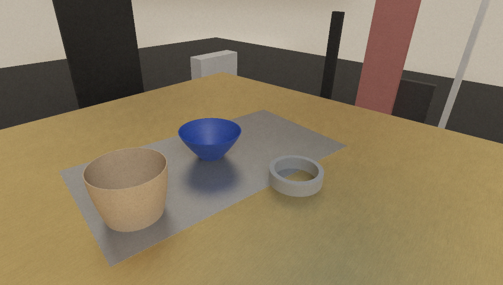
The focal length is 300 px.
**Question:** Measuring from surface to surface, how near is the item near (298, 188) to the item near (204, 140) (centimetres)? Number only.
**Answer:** 7.6

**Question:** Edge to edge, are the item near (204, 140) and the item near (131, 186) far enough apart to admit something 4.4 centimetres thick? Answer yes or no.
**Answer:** yes

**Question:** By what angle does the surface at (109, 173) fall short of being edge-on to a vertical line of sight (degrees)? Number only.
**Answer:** 8

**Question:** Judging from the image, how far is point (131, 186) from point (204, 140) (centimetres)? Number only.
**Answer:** 18.5

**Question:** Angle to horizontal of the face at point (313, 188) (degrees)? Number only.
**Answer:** 90

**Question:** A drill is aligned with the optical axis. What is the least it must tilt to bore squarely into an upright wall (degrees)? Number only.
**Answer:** 28

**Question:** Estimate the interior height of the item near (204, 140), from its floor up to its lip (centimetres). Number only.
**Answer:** 5.1

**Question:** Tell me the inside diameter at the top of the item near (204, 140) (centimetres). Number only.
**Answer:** 11.4

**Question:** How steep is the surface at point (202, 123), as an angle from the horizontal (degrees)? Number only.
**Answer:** 63

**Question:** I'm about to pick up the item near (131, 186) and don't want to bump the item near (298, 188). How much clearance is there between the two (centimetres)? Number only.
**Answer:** 16.8

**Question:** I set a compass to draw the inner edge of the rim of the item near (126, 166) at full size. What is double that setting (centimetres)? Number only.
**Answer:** 10.4

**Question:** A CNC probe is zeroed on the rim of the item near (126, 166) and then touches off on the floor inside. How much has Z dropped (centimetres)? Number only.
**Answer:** 7.1

